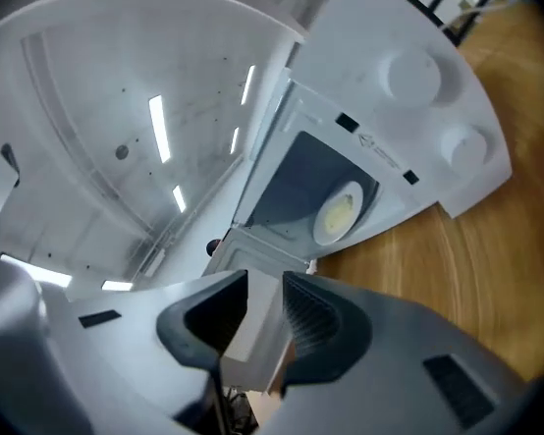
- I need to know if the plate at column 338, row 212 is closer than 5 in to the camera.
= no
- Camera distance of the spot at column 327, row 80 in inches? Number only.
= 3.2
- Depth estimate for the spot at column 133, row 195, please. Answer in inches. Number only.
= 101.9
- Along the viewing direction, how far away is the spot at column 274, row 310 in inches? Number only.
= 12.9
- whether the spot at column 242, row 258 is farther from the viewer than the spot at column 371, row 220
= yes
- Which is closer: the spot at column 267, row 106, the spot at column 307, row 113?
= spot at column 307, row 113
